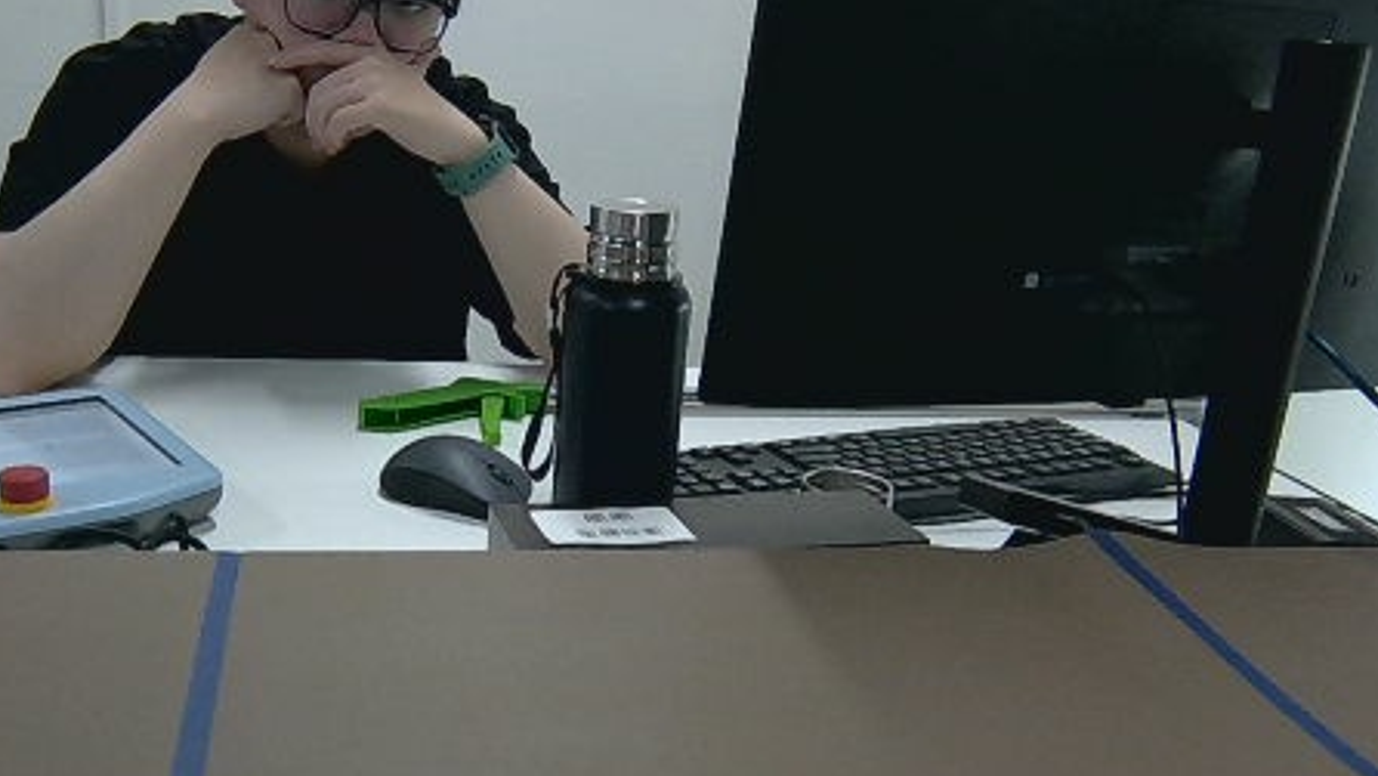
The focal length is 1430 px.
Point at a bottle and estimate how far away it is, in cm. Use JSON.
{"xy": [625, 313], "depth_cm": 76.2}
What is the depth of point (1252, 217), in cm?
71.3
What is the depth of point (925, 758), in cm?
48.3
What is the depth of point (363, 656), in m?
0.525
